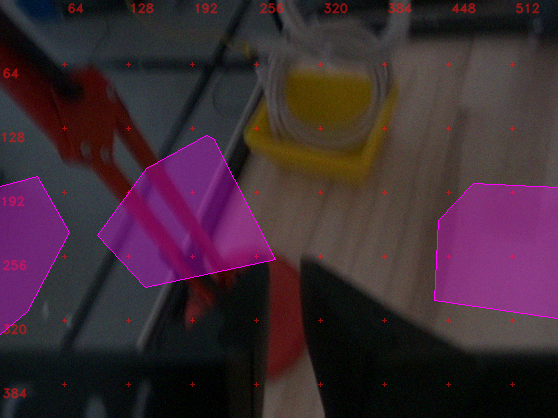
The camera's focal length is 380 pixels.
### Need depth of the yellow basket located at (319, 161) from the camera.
421 millimetres.

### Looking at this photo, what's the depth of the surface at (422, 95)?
484 millimetres.

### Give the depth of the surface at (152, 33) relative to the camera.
2377 millimetres.

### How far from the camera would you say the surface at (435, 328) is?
364 millimetres.

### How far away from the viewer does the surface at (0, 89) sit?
2772 millimetres.

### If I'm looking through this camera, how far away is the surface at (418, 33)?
525 millimetres.

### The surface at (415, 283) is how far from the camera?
387 millimetres.

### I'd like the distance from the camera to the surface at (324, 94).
475 millimetres.

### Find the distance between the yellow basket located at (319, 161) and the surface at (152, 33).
2397 millimetres.

